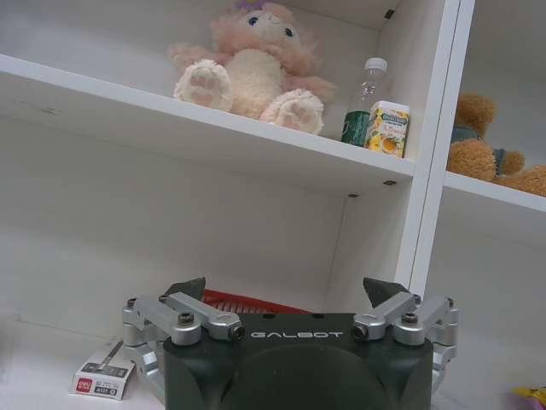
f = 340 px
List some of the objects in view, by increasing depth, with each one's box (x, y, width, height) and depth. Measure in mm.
1. white small box: [71, 339, 64, 61]; 394 mm
2. brown teddy bear: [447, 94, 99, 102]; 408 mm
3. yellow drink carton: [364, 101, 46, 57]; 420 mm
4. pink plush toy: [170, 3, 164, 130]; 485 mm
5. clear plastic bottle: [341, 57, 46, 89]; 498 mm
6. red plastic basket: [201, 290, 109, 23]; 569 mm

